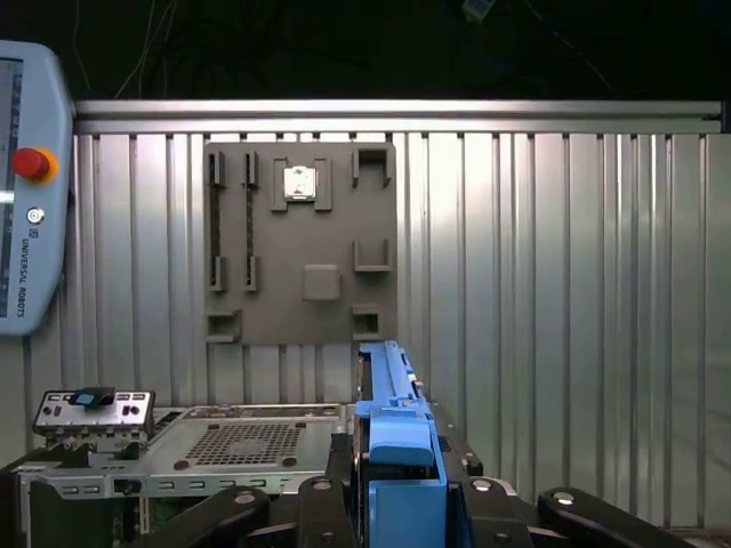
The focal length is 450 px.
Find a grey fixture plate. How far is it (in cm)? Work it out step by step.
Location: (298, 239)
Endpoints: (300, 143), (300, 344)
Size in pixels = 344 − 143 = 201 px
True size ≈ 21.6 cm
Distance from the camera = focal length × true size ÷ size in pixels = 450 × 21.6 ÷ 201 = 48.4 cm
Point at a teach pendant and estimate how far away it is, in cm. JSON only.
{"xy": [29, 170], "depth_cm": 43.1}
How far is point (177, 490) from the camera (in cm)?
32.3
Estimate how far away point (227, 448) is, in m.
0.373
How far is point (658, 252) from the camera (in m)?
0.511
